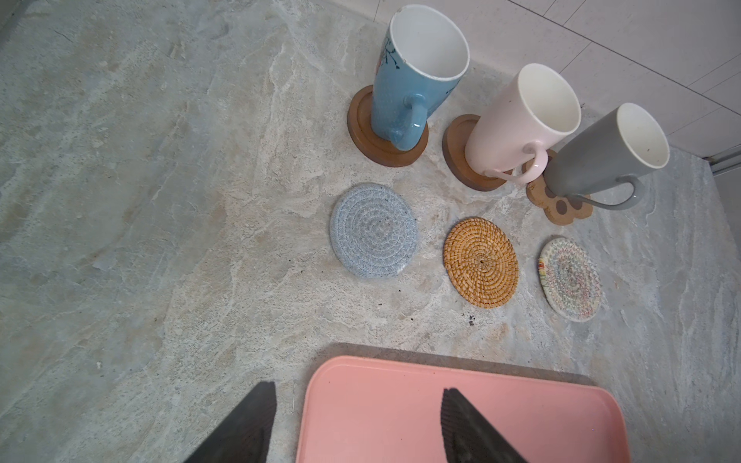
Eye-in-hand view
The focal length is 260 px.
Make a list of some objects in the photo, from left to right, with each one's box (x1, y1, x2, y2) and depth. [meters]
- pink tray: [296, 356, 630, 463], 0.246 m
- gray woven coaster: [330, 183, 418, 277], 0.296 m
- round wooden coaster: [347, 85, 429, 167], 0.321 m
- blue mug: [371, 5, 470, 151], 0.279 m
- round wooden coaster: [442, 114, 506, 191], 0.361 m
- brown rattan coaster: [443, 217, 519, 308], 0.326 m
- pink mug: [465, 63, 581, 184], 0.301 m
- paw-shaped wooden coaster: [526, 150, 593, 226], 0.385 m
- multicolored woven coaster: [538, 237, 602, 322], 0.354 m
- gray mug: [543, 103, 670, 210], 0.288 m

